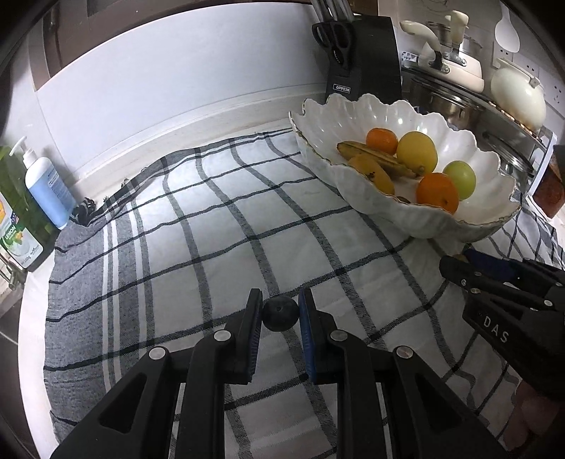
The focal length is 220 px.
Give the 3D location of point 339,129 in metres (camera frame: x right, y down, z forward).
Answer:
(0.084, -0.155, 0.268)

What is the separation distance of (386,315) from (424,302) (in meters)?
0.04

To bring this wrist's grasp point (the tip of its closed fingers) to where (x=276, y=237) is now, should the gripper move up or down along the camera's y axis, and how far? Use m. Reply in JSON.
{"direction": "up", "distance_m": 0.037}

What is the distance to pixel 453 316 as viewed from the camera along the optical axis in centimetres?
12.9

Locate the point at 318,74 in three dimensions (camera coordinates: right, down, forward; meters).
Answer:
(0.080, -0.342, 0.348)

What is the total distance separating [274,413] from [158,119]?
41.0cm

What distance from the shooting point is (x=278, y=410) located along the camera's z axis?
4.17 inches

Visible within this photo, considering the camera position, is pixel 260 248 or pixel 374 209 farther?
pixel 260 248

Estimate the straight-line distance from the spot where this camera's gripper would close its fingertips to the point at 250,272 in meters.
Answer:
0.05

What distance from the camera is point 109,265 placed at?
184 millimetres

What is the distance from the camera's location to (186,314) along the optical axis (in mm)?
152

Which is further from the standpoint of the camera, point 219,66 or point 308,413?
point 219,66

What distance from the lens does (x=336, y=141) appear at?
0.26 meters

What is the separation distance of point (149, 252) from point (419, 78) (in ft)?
1.96

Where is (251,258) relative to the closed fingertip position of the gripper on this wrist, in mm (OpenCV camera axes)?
(-24, -19, 50)

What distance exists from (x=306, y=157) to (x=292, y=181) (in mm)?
60

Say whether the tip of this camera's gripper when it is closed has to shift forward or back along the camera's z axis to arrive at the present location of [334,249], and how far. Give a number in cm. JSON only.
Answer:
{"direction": "forward", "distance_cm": 5.0}

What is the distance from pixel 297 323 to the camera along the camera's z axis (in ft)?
0.47

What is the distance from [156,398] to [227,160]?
11.40 inches

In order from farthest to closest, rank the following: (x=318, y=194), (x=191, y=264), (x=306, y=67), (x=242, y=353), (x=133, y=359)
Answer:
(x=306, y=67) > (x=318, y=194) > (x=191, y=264) > (x=133, y=359) > (x=242, y=353)

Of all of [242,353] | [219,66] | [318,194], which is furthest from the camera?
[219,66]

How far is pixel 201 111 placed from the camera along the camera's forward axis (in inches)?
12.13

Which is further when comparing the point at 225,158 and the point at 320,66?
the point at 320,66

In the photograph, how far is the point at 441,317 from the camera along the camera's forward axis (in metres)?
0.13

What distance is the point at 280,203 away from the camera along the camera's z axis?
0.22m

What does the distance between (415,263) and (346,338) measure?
0.13 meters

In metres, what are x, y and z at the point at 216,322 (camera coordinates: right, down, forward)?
(-0.047, 0.061, 0.147)
